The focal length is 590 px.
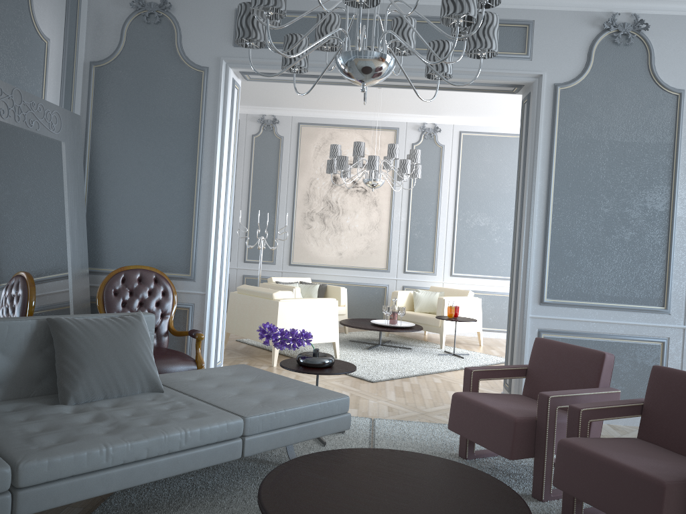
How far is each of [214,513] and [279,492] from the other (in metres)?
0.46

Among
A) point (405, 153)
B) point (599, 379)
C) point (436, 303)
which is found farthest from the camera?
point (405, 153)

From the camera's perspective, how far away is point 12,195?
318cm

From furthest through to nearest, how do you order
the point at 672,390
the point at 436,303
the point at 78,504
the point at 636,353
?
1. the point at 436,303
2. the point at 636,353
3. the point at 672,390
4. the point at 78,504

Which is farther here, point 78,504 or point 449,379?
point 449,379

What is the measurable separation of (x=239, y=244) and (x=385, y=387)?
378 cm

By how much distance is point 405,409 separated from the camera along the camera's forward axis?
3.87 m

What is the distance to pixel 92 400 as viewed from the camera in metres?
2.31

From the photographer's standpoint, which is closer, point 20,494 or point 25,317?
point 20,494

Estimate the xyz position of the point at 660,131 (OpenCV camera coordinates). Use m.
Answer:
(2.04, -0.74, 3.82)

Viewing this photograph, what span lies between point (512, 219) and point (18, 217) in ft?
18.9

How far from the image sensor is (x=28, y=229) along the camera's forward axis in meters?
3.31

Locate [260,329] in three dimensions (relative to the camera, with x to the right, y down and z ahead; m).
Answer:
(-0.43, 0.43, 3.11)

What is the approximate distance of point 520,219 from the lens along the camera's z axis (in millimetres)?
3959

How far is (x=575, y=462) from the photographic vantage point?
218cm

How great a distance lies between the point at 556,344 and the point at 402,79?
6.61ft

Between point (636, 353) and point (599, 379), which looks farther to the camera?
point (636, 353)

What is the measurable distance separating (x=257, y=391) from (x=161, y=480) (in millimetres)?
528

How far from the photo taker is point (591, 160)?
3846 millimetres

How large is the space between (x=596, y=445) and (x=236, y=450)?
4.38 ft

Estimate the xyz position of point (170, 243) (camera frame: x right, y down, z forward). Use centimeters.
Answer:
(-116, -2, 401)

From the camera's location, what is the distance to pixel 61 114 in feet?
12.2

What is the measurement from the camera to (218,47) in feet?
13.1
